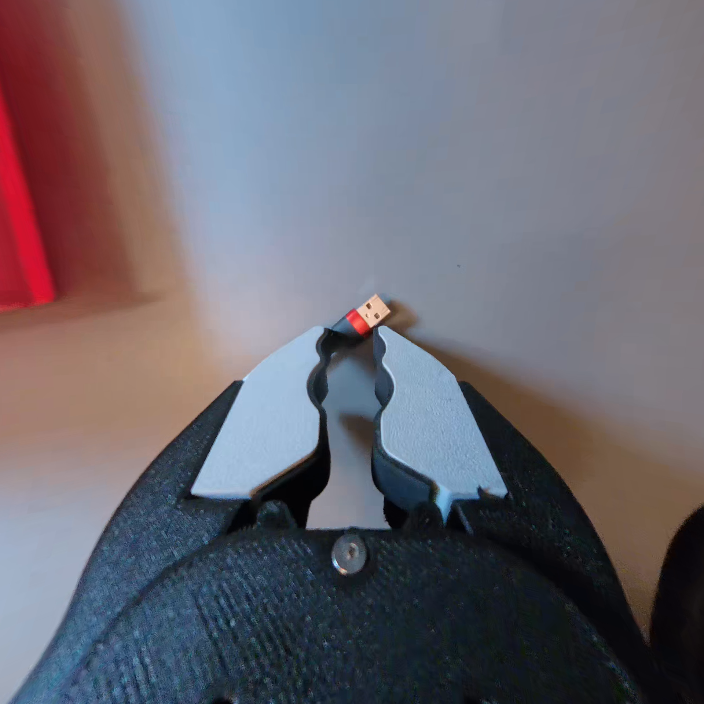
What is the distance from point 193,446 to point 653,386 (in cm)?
20.2

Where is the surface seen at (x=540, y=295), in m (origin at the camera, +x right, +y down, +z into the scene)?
(0.092, -0.027, 0.144)

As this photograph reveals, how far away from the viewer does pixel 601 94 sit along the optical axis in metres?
0.13

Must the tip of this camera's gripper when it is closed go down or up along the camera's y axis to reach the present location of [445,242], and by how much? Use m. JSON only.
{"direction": "up", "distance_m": 0.044}

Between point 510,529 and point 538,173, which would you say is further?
point 538,173

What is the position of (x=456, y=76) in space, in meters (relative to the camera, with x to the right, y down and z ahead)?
(0.048, -0.126, 0.134)

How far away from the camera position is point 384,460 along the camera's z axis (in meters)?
0.07

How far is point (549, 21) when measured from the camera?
5.13 inches

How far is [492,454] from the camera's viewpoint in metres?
0.07

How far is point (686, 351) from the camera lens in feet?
0.47

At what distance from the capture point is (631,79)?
0.13 metres

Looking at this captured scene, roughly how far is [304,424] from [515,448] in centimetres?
5.4

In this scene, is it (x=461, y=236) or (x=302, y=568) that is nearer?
(x=302, y=568)

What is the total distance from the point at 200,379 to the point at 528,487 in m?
0.15

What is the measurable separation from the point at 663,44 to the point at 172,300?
0.25 m

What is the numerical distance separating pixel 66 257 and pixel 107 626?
0.579ft

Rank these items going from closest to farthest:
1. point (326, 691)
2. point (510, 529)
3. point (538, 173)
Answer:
point (326, 691), point (510, 529), point (538, 173)

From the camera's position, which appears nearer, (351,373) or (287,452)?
(287,452)

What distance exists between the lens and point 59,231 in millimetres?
149

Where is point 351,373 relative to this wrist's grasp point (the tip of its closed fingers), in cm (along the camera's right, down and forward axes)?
(0.0, 2.0, 0.8)

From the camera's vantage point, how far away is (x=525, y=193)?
13.9 cm

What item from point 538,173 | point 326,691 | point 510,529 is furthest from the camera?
point 538,173

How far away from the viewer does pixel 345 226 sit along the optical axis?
0.473ft

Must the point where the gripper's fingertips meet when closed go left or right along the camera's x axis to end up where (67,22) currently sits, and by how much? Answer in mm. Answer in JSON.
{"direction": "left", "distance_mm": 132}

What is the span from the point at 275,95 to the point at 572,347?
7.35 inches

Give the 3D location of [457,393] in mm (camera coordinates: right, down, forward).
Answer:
(32, 13, 90)

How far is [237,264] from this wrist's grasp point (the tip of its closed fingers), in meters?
0.07
